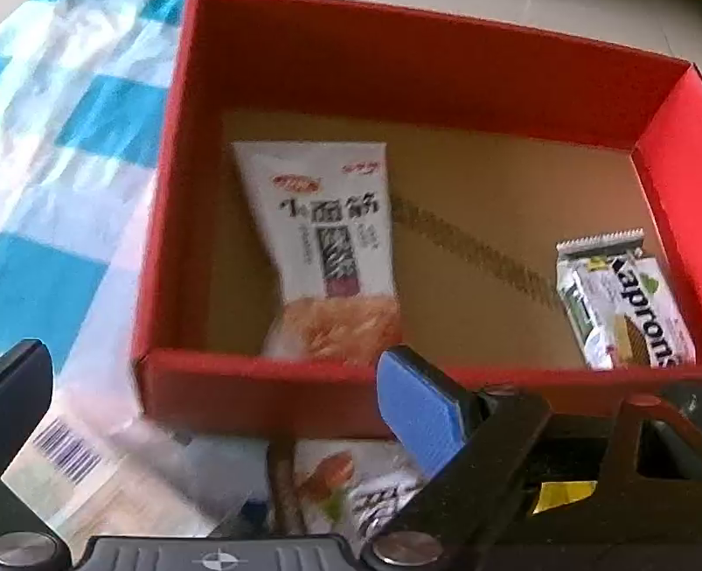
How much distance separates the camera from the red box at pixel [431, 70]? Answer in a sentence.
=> From the viewpoint of this photo, the red box at pixel [431, 70] is 0.319m away.
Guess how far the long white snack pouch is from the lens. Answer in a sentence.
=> Relative to the camera, the long white snack pouch sits at a depth of 0.269m.
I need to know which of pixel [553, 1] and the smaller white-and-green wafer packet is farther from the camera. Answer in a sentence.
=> Between pixel [553, 1] and the smaller white-and-green wafer packet, the one lying at greater depth is pixel [553, 1].
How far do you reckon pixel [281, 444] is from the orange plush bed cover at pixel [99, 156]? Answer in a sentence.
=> I can't tell, because I don't see any orange plush bed cover.
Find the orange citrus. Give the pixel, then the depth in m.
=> I'd need a view that shows the orange citrus, and this one doesn't.
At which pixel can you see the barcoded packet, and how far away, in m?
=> [64, 459], 0.185m
